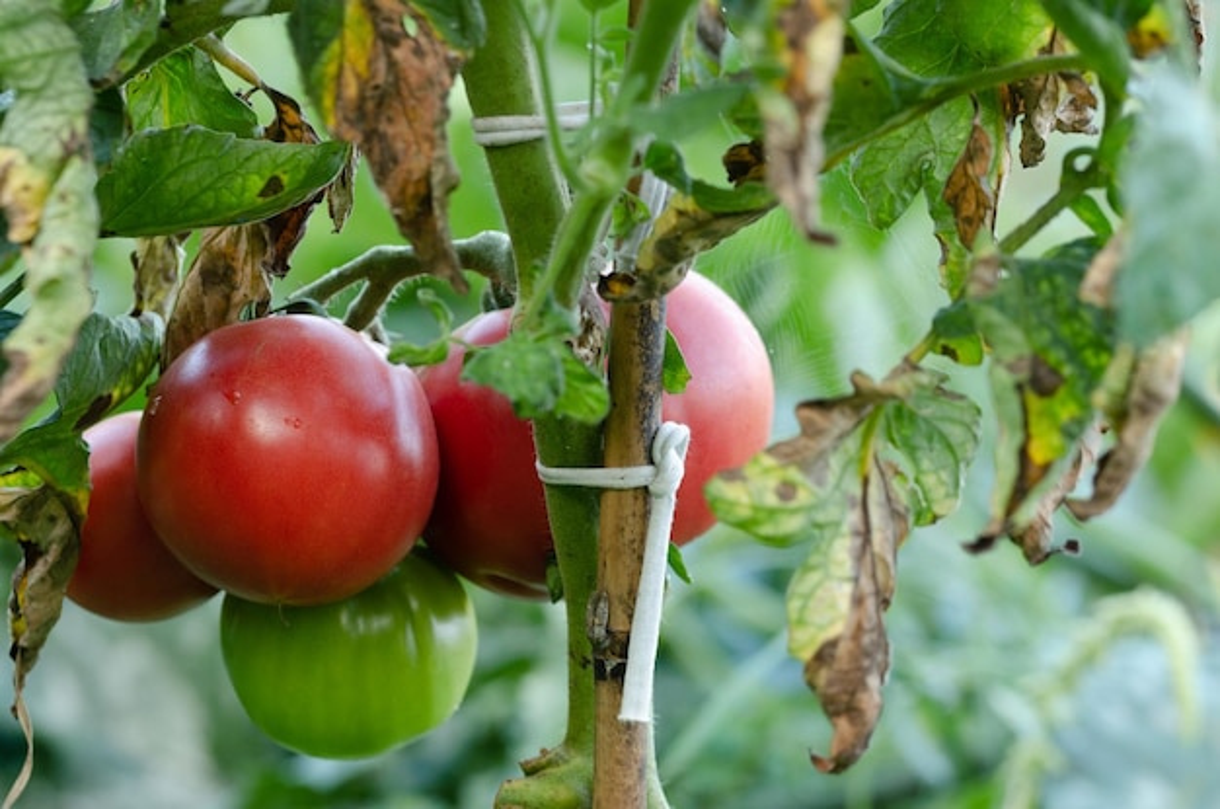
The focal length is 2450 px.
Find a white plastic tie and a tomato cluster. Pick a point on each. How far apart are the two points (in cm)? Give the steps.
White plastic tie: pixel (651, 554), depth ~ 55.2 cm
Tomato cluster: pixel (355, 503), depth ~ 61.2 cm
Difference across the image ~ 7.4 cm
Depth difference = 61.2 - 55.2 = 6.0 cm
Distance = sqrt(difference across the image**2 + depth difference**2) = sqrt(7.4**2 + 6.0**2) = 9.5 cm
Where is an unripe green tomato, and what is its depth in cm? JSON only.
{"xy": [355, 661], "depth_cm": 67.3}
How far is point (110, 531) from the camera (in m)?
0.647
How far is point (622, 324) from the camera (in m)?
0.546
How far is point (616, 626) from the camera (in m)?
0.557
